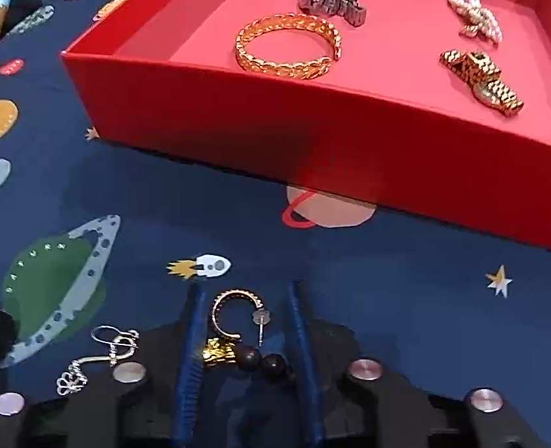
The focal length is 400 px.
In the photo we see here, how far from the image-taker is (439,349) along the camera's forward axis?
0.117 meters

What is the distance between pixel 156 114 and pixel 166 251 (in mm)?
52

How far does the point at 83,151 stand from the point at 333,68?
0.428 ft

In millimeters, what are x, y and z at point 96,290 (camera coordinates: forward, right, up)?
(132, -63, -25)

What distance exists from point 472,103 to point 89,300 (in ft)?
0.630

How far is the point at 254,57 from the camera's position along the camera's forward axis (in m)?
0.187

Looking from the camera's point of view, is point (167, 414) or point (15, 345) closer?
point (167, 414)

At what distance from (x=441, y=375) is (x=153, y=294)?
0.098m

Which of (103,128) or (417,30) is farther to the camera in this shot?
(417,30)

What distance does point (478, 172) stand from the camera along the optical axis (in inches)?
4.45

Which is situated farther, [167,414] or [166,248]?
[166,248]

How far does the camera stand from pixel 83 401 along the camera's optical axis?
0.066m

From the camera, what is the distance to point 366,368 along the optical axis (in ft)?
0.265

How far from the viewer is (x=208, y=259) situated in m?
0.137

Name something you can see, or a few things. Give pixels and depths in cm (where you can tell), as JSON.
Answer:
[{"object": "pearl bracelet", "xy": [474, 11]}, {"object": "red box", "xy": [309, 151], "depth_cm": 13.2}, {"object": "gold bangle", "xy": [287, 44]}, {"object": "dark beaded bracelet", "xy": [261, 361]}]

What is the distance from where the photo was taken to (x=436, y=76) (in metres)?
0.190

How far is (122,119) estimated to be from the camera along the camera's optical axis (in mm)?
152

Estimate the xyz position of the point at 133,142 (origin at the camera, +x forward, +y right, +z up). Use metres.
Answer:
(0.163, -0.061, 0.035)
